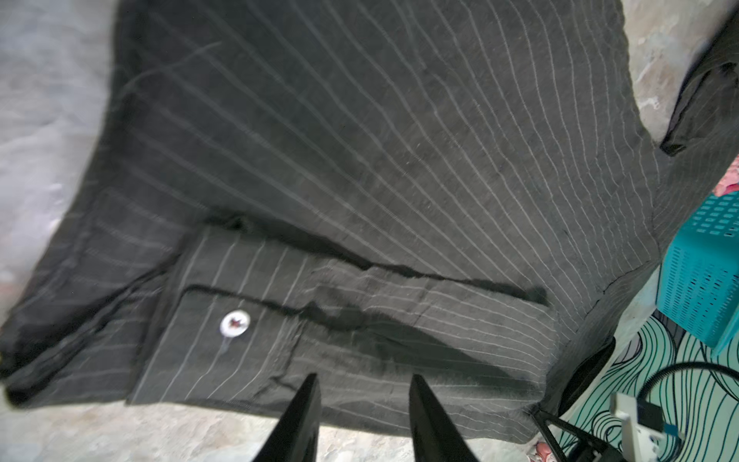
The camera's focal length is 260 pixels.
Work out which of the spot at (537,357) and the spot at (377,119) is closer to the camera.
the spot at (377,119)
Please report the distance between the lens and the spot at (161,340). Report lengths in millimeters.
around 115 millimeters
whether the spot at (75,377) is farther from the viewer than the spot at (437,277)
no
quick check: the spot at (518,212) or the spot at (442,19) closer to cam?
the spot at (442,19)
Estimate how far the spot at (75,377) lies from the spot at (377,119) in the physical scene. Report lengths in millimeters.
around 186 millimeters
